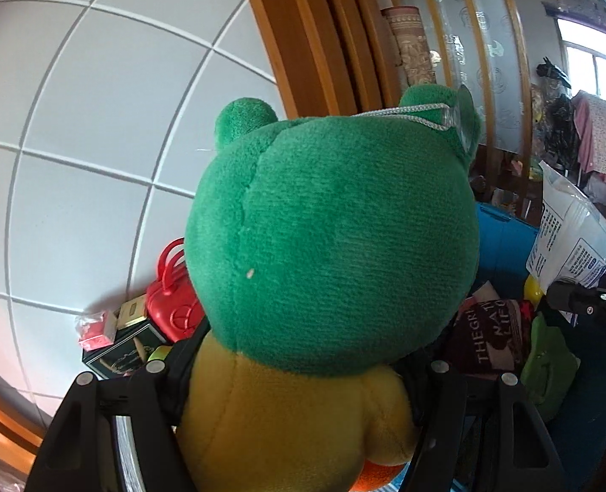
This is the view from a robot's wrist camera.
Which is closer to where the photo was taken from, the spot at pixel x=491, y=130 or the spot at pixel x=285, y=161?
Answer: The spot at pixel x=285, y=161.
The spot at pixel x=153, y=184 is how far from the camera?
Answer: Approximately 60.6 centimeters.
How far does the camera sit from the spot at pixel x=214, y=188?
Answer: Approximately 7.0 centimeters.
